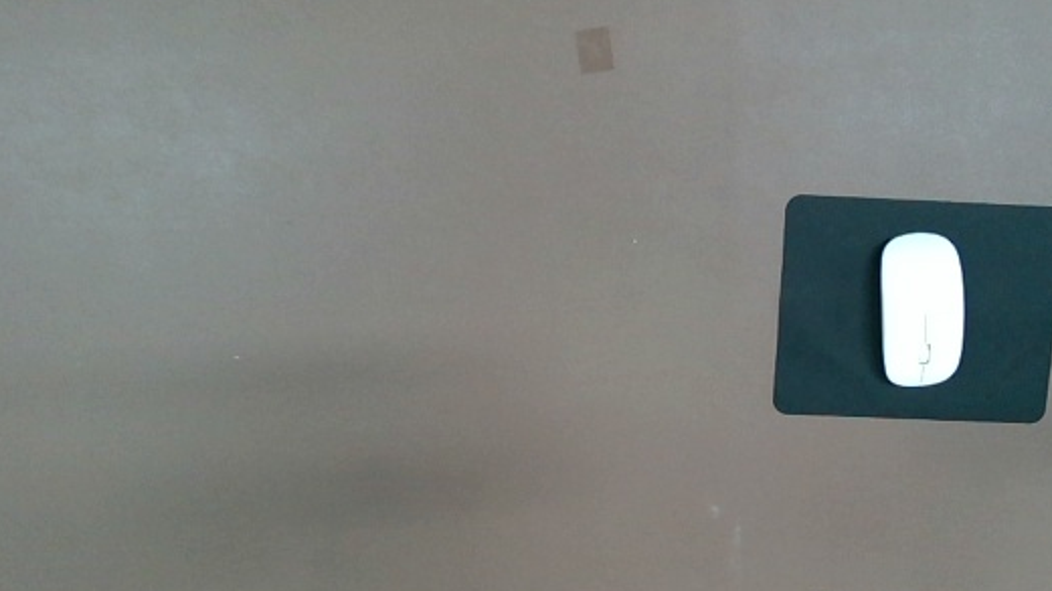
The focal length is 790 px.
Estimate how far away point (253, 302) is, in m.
0.573
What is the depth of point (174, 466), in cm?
59.0
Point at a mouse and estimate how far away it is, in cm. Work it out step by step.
Location: (921, 278)
Opposite edges: (922, 233), (922, 385)
Apparent size = 385 - 233 = 152 px
Physical size ≈ 11.0 cm
Distance from the camera = focal length * physical size / apparent size = 790 * 11.0 / 152 = 57.2 cm
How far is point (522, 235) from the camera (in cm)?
56.8
